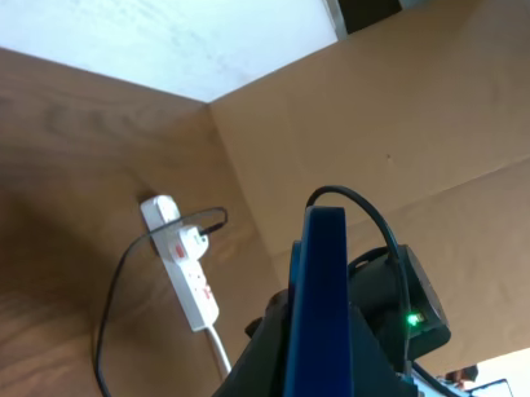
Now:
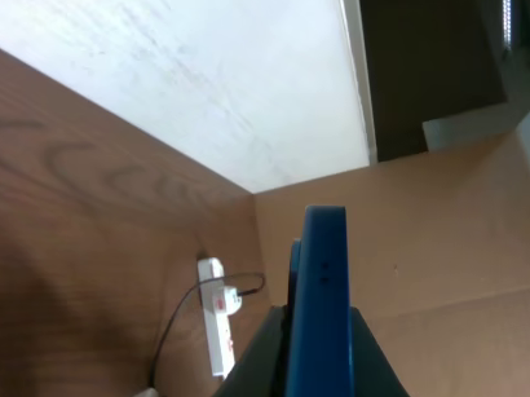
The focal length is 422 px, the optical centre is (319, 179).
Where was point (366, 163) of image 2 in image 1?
[334, 39]
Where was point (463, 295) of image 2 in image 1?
[469, 172]
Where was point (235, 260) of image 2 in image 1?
[198, 191]
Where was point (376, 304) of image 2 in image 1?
[373, 201]
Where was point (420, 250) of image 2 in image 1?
[414, 130]
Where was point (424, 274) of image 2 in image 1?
[422, 157]
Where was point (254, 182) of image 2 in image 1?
[204, 89]
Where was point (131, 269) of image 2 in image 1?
[26, 246]
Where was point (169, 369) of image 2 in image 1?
[127, 348]
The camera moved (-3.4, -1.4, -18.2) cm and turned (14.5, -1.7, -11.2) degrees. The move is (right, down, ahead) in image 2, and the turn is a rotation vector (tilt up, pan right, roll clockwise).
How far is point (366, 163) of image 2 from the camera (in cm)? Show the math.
Match in image 1: (334, 39)
Lens distortion: small
Corrected for the turn = (334, 39) rotated by (-14.5, 1.7, 11.2) degrees = (361, 156)
Shift in y = 156 - 163 = -7 px, too small to triangulate
Depth by eye ≈ 114.4 cm
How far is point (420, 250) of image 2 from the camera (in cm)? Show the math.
Match in image 1: (414, 130)
Lens distortion: small
Corrected for the turn = (414, 130) rotated by (-14.5, 1.7, 11.2) degrees = (425, 258)
Shift in y = 258 - 250 = 8 px, too small to triangulate
Depth by eye ≈ 110.0 cm
